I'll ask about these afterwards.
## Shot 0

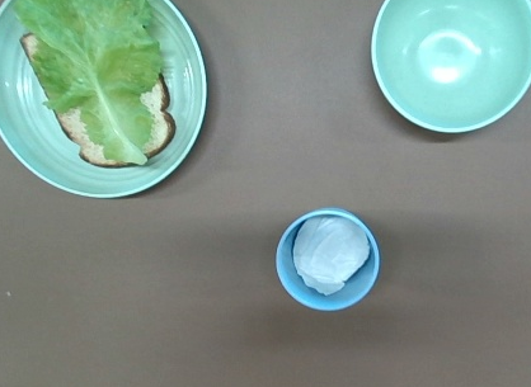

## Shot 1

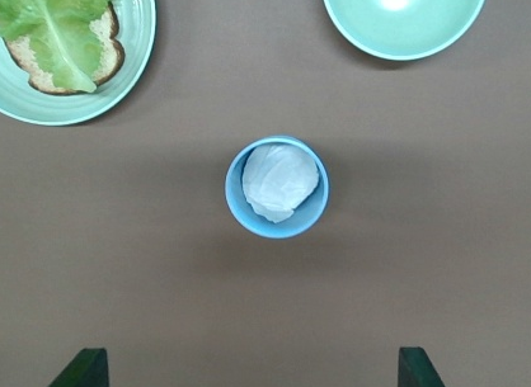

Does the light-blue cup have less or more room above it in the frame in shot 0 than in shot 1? more
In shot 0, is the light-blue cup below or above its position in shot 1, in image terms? below
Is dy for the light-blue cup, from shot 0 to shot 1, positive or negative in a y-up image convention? positive
